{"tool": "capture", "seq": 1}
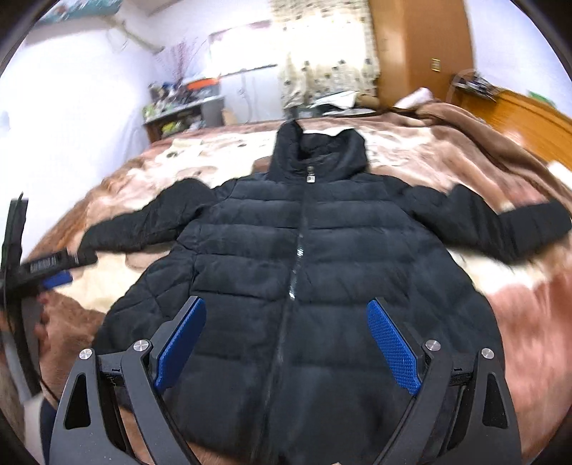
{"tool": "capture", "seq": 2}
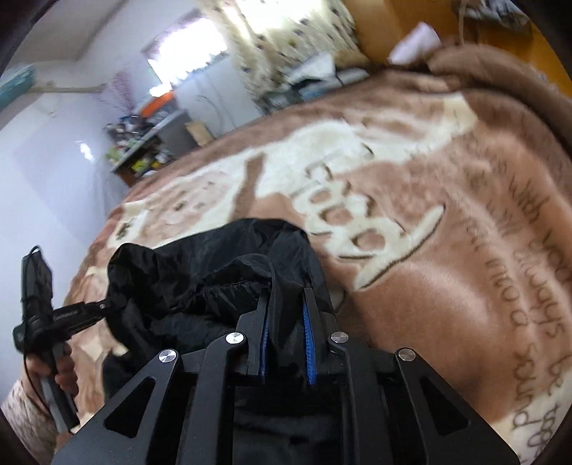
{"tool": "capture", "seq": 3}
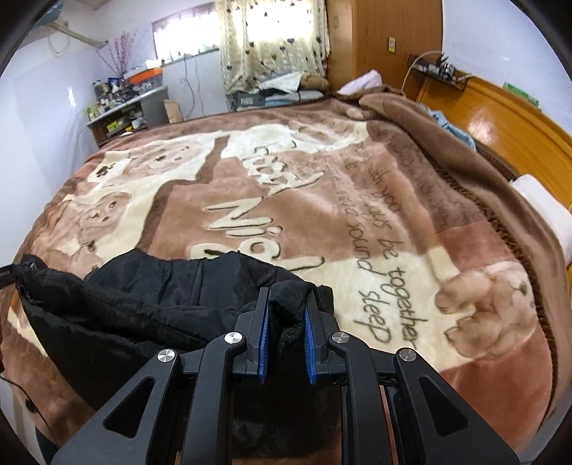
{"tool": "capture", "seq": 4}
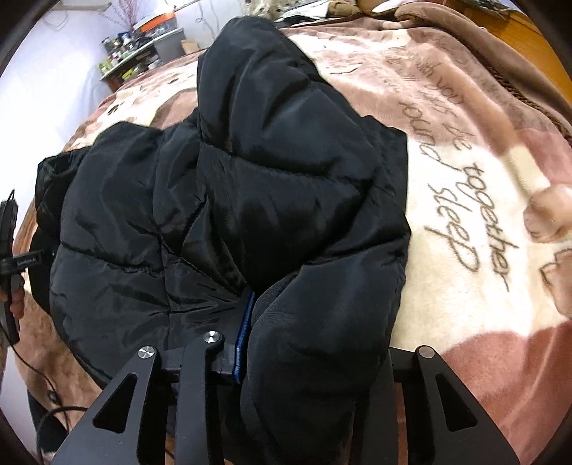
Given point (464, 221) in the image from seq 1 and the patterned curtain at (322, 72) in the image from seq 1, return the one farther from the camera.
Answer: The patterned curtain at (322, 72) in the image from seq 1 is more distant.
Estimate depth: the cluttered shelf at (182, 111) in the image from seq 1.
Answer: Close to 169.7 centimeters.
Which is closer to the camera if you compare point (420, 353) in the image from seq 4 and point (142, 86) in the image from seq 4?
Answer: Point (420, 353) in the image from seq 4 sits closer.
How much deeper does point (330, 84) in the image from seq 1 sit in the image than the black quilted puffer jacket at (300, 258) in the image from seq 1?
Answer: 130.8 centimeters farther.
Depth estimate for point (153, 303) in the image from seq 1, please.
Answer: Around 25.4 centimeters.
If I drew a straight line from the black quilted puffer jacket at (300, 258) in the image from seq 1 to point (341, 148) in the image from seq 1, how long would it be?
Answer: Estimated: 39.9 centimeters.
